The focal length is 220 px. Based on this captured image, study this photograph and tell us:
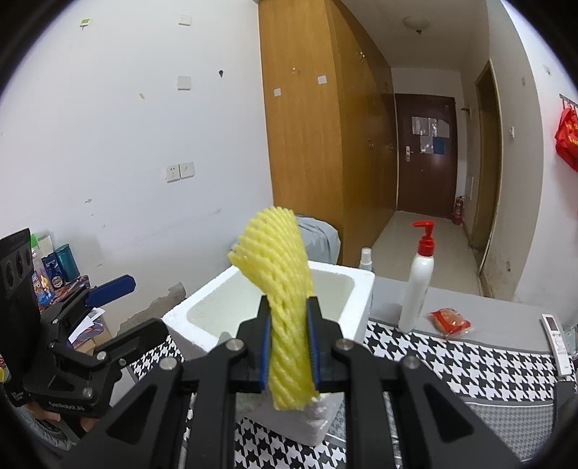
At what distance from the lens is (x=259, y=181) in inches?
61.44

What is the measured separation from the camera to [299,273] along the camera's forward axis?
115mm

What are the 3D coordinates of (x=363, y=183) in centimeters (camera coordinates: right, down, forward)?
(62.2, -52.2, 172.5)

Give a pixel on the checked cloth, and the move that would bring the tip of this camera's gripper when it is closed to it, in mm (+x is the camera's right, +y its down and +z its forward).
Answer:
(452, 357), offset (271, 151, 130)

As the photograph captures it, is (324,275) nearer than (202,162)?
Yes

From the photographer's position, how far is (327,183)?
1.416 m

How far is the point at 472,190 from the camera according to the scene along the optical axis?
2.137 meters

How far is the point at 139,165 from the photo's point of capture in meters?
0.845

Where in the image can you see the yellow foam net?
(285, 310)

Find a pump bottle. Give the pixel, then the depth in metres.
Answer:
(419, 281), 0.296 metres

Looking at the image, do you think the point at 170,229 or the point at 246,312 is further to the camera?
the point at 170,229

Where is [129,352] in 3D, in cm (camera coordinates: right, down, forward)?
(-9.1, 6.1, 9.0)

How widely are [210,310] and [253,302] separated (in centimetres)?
8.0

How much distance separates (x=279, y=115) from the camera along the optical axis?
4.569ft

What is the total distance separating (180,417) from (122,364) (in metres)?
0.069

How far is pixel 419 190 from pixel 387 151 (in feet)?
3.808

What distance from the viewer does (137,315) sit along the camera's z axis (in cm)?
94.5

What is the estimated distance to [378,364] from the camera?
68 mm

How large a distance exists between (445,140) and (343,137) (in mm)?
2639

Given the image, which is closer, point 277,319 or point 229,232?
point 277,319
